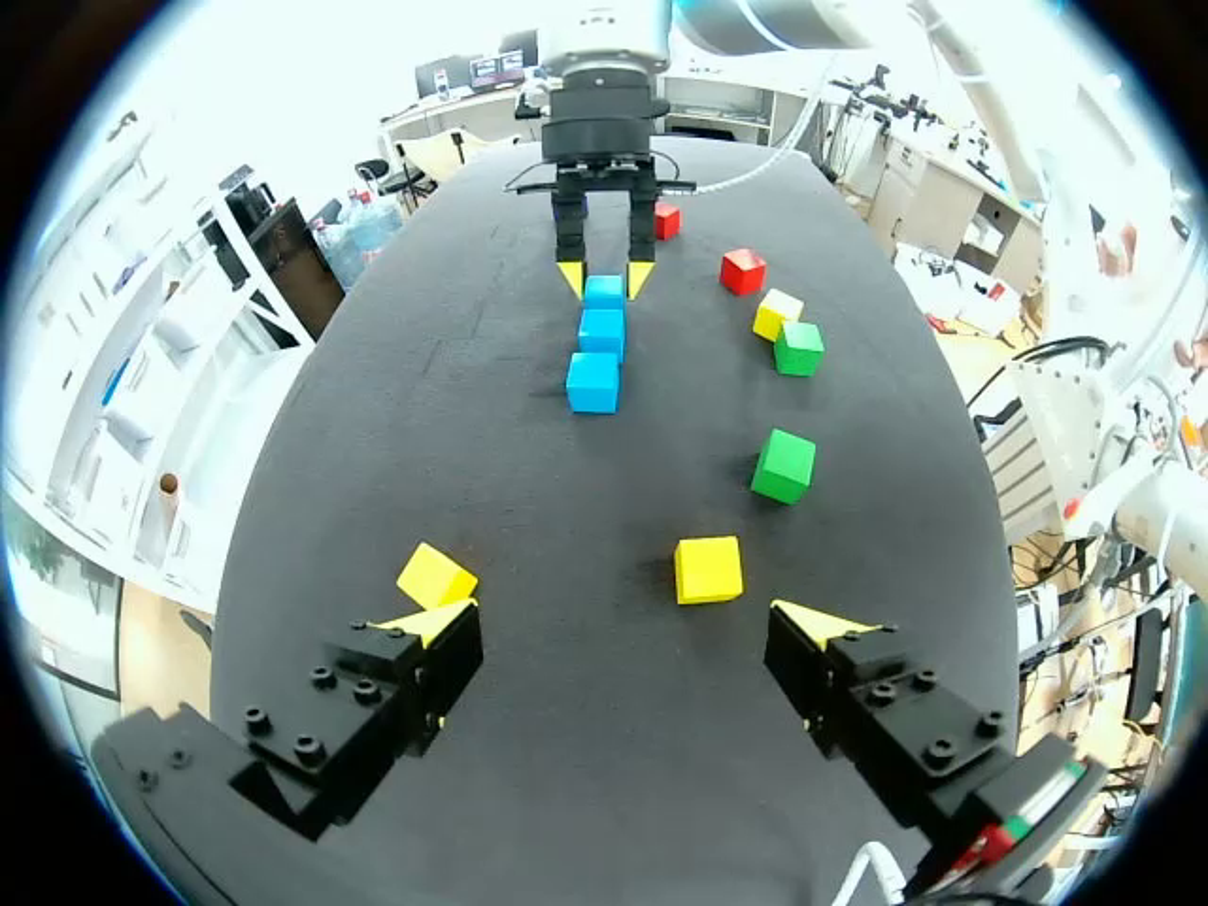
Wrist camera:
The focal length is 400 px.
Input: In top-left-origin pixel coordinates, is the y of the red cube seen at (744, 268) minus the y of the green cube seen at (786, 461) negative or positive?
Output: negative
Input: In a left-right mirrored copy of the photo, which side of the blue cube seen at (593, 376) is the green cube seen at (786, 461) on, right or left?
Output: left
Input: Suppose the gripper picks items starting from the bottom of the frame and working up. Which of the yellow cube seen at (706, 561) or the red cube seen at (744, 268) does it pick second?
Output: the red cube
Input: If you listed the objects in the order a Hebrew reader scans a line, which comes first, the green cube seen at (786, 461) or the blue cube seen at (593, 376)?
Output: the green cube
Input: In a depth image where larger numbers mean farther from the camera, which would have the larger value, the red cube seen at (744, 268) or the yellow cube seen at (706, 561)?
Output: the red cube
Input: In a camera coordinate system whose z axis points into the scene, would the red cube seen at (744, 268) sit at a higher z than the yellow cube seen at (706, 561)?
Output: yes
